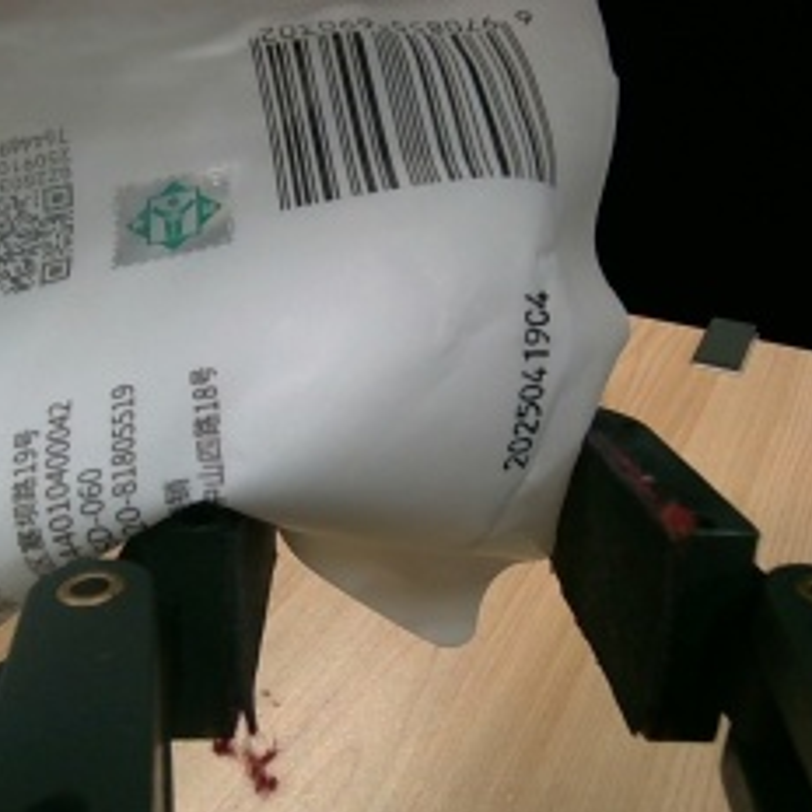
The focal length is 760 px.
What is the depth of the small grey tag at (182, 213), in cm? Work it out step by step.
Physical size ≈ 1.2 cm
Edges: (116, 228), (229, 203)
Size in pixels = √((229 − 116)² + (228 − 203)²) = 116 px
Distance = focal length × physical size ÷ size in pixels = 760 × 1.2 ÷ 116 = 7.9 cm
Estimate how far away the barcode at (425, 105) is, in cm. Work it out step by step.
Physical size ≈ 2.9 cm
Edges: (266, 121), (541, 95)
Size in pixels = √((541 − 266)² + (121 − 95)²) = 276 px
Distance = focal length × physical size ÷ size in pixels = 760 × 2.9 ÷ 276 = 8.0 cm
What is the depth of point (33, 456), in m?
0.072
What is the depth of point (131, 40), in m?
0.081
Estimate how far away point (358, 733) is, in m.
0.207
